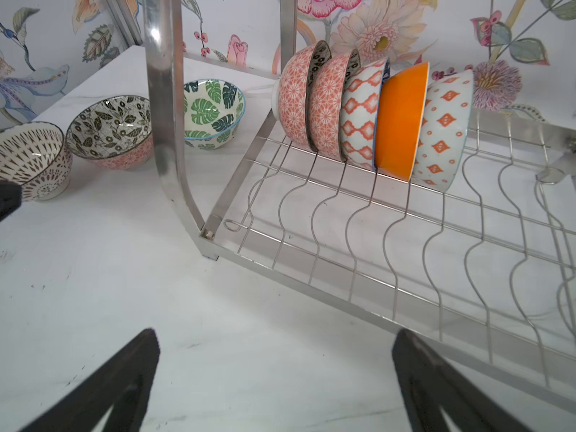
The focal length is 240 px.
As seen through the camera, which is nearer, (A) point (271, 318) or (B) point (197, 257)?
(A) point (271, 318)

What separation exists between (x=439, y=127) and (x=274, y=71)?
377 millimetres

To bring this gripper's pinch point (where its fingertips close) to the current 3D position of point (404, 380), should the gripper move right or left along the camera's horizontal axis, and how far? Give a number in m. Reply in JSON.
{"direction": "right", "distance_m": 0.048}

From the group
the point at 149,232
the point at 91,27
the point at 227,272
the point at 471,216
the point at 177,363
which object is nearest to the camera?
the point at 177,363

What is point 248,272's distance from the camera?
276 millimetres

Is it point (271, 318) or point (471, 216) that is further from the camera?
point (471, 216)

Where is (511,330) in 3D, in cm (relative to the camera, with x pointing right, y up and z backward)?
(22.2, -10.6, -25.7)

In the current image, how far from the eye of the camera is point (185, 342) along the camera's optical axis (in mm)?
240

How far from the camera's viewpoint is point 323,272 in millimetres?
279

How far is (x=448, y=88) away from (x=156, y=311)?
1.170 feet

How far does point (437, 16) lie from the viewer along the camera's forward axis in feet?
1.165

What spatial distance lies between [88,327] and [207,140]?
0.777 ft

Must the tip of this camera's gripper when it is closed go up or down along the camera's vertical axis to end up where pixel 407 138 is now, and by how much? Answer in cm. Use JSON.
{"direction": "up", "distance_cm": 11.7}

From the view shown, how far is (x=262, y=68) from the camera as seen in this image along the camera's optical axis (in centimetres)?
49.9

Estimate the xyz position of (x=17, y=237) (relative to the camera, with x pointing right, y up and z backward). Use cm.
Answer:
(-34.0, -2.6, -28.5)

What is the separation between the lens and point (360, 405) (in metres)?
0.223

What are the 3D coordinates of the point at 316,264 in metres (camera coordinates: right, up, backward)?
(0.032, -0.051, -0.284)

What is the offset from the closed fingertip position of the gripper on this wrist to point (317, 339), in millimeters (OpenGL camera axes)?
(34, -67, -150)

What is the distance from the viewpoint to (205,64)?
1.569 feet

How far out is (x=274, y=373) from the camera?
9.10 inches

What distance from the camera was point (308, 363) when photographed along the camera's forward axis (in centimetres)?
23.6

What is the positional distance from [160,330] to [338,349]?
180 millimetres

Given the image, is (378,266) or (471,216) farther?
(471,216)

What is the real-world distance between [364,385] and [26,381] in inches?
12.38

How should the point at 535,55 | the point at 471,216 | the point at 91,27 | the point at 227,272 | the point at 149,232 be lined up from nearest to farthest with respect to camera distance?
the point at 227,272
the point at 149,232
the point at 471,216
the point at 535,55
the point at 91,27

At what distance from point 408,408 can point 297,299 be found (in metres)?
0.175

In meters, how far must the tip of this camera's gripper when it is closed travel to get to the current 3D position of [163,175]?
0.137
